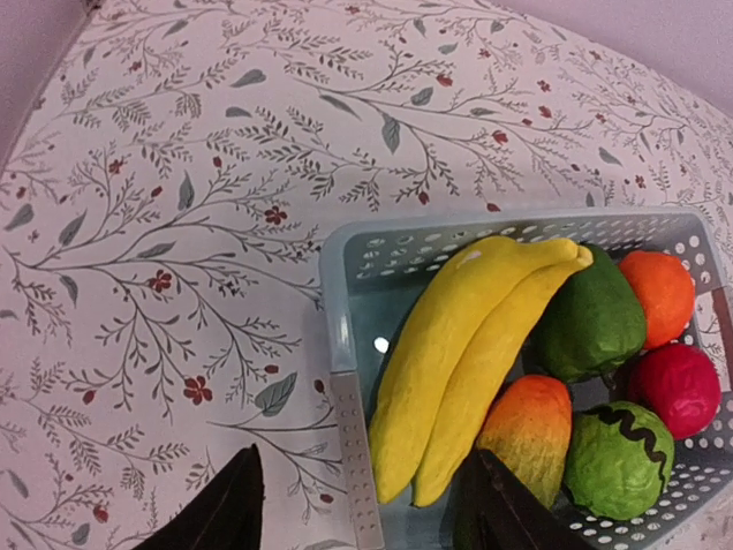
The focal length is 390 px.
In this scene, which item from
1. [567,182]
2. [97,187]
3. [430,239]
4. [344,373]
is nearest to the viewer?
[344,373]

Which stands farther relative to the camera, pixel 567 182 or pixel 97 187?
pixel 567 182

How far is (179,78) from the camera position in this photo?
287 millimetres

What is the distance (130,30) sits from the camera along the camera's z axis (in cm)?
29.9

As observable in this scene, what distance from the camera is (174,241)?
0.809ft

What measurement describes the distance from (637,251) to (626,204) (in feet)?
0.341

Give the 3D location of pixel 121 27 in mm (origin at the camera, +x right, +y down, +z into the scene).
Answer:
(-257, -259, 299)

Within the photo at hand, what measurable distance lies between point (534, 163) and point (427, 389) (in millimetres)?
224

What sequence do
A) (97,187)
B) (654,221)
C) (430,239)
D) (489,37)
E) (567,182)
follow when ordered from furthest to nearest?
(489,37)
(567,182)
(97,187)
(654,221)
(430,239)

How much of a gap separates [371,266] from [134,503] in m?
0.215

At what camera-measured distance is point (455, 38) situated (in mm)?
349

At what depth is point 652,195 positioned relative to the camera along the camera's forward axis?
33.2 centimetres

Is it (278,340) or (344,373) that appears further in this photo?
(278,340)

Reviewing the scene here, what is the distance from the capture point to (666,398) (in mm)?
202

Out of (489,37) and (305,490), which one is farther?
(489,37)

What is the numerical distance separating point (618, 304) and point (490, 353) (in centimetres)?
8.7

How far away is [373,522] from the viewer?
142mm

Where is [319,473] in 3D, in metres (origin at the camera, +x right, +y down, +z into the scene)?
(-0.028, 0.121, 0.218)

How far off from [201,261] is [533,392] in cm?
22.4

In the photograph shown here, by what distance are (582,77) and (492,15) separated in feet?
0.419

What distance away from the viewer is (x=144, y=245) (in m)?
0.242

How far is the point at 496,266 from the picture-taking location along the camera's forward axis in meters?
0.196

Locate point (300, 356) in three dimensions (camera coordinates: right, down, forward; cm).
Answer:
(-4.1, 5.1, 23.8)
